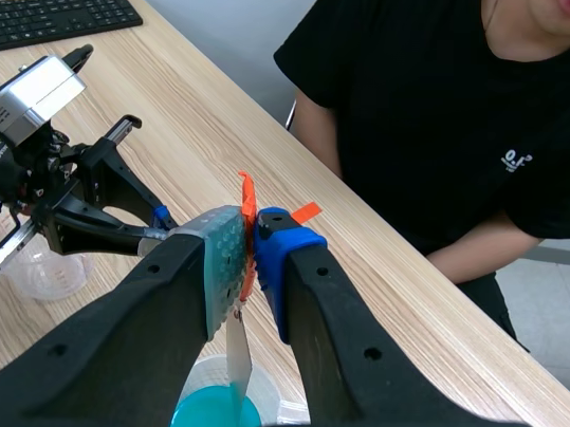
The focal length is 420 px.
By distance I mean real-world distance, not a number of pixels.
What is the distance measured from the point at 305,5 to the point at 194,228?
88.2 cm

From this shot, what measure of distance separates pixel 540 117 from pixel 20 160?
0.543m

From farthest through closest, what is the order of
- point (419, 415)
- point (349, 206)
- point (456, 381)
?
1. point (349, 206)
2. point (456, 381)
3. point (419, 415)

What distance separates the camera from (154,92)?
649 millimetres

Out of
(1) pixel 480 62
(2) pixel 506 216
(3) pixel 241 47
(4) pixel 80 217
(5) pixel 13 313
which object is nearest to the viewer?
(4) pixel 80 217

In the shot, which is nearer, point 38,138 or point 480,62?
point 38,138

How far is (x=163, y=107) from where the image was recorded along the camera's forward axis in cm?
63.2

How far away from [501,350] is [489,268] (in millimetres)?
234

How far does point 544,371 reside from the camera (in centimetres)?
47.3

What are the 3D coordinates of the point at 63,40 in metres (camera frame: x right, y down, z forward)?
(-0.367, -0.287, 0.685)

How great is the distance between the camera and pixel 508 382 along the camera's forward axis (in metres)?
0.458

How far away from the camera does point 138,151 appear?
0.569 metres

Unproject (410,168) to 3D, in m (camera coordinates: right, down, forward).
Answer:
(0.192, -0.069, 0.629)

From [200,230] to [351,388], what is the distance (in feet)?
0.188

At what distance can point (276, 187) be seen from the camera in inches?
22.57

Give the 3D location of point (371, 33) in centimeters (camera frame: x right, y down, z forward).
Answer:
(11.8, -24.6, 56.1)

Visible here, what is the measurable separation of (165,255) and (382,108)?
0.552 meters

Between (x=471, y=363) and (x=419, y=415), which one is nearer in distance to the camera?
(x=419, y=415)

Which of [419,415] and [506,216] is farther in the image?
[506,216]

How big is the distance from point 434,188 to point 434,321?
0.224 metres

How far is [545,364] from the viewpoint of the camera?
126.9 centimetres

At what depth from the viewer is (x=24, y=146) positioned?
26.3 cm

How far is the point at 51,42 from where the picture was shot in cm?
67.7
